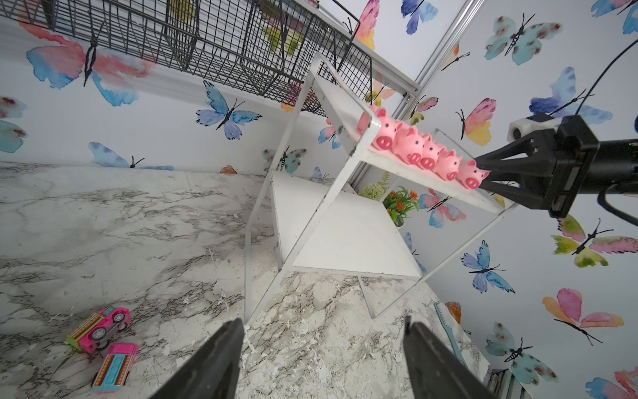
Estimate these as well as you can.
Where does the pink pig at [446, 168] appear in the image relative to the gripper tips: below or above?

above

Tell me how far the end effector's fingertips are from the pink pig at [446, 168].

around 0.22 meters

